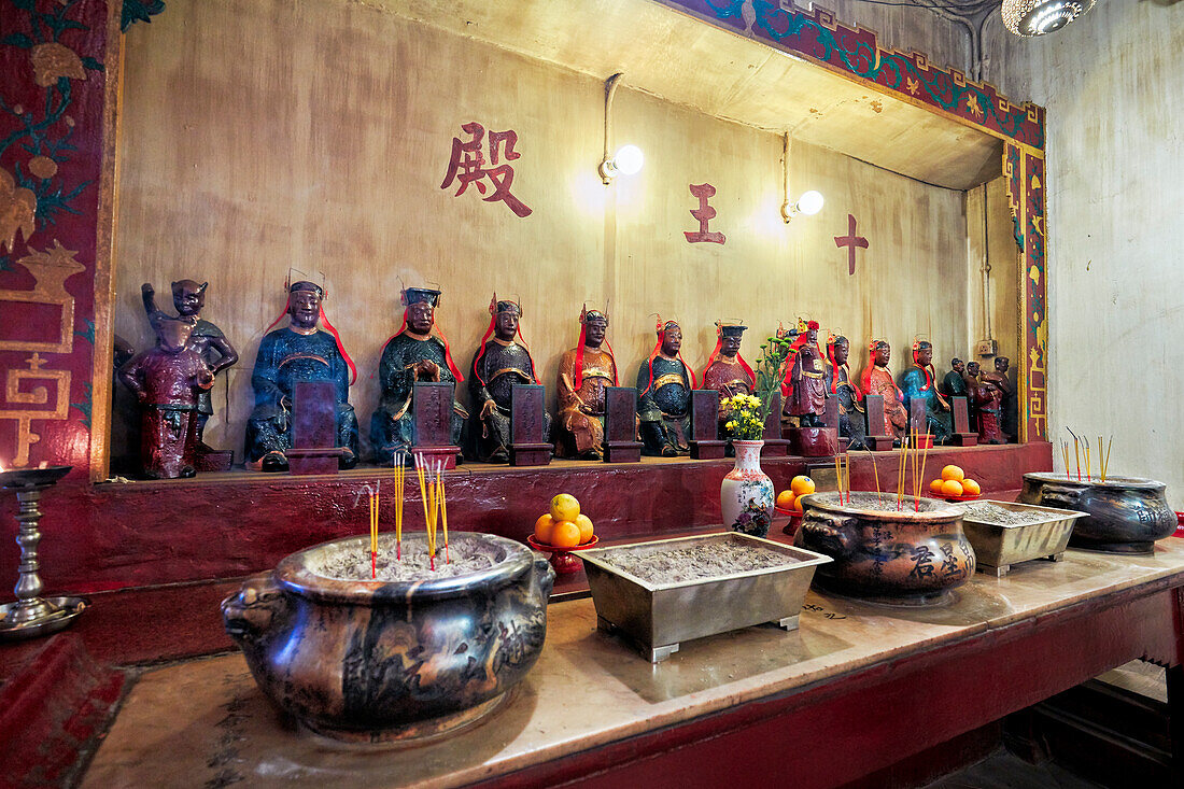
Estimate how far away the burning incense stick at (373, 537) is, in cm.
132.4
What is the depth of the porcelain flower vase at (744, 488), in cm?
228.9
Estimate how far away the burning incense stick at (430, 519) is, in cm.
137.4
